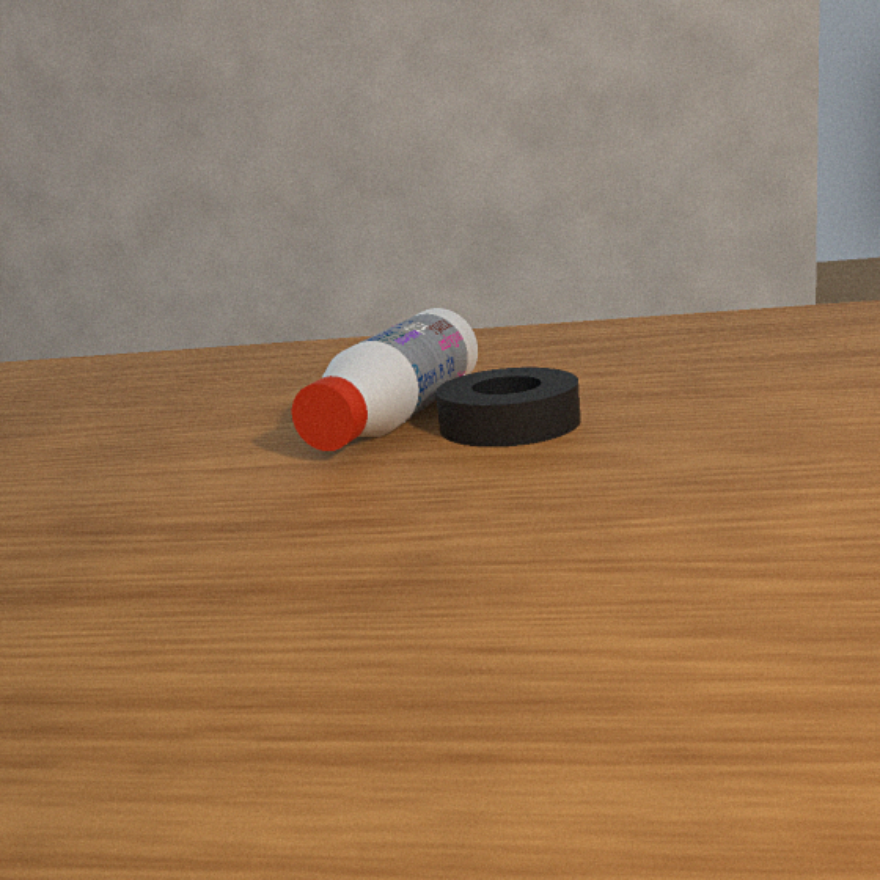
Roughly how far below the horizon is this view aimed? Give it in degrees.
Approximately 17 deg

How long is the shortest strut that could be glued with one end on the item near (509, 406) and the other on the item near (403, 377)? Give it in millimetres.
Approximately 6 mm

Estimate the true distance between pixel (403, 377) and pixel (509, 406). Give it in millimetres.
Approximately 54 mm

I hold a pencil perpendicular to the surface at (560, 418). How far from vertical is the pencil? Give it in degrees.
Approximately 90 deg

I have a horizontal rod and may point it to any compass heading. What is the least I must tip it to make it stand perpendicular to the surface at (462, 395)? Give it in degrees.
Approximately 90 deg

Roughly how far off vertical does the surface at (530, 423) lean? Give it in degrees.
Approximately 0 deg

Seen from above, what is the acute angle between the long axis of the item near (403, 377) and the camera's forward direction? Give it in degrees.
Approximately 25 deg

